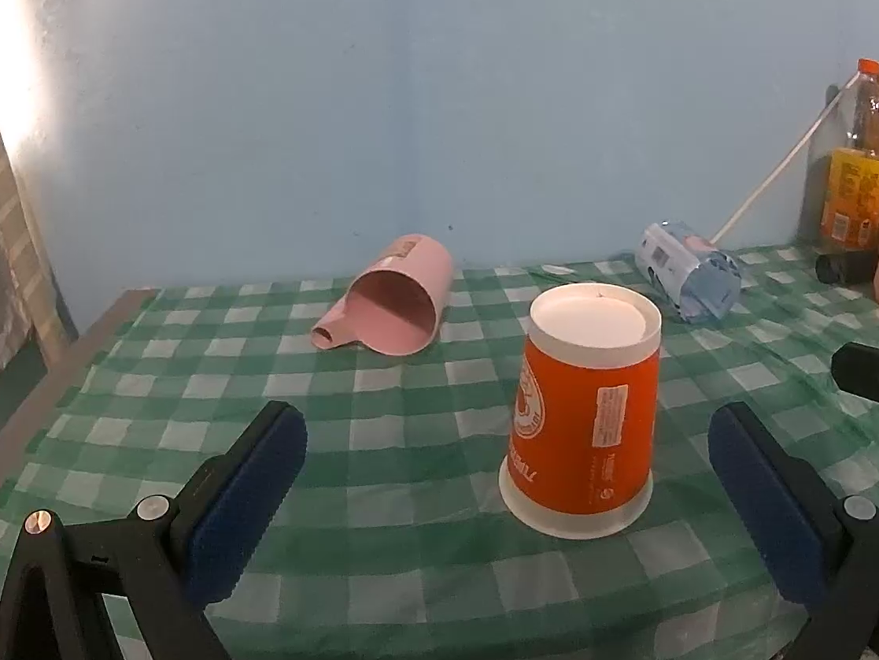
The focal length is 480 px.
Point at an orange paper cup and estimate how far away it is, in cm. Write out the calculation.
Pixel: (575, 476)
Edge pixels: (514, 407), (654, 415)
Size in the image = √((654 - 514)² + (415 - 407)²) = 140 px
True size ≈ 6.6 cm
Distance from the camera = focal length × true size / size in the image = 480 × 6.6 / 140 = 22.6 cm
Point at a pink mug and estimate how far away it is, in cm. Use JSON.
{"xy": [391, 309], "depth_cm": 40.5}
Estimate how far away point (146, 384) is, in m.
0.31
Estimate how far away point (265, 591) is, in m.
0.17
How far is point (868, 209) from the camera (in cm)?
49.1
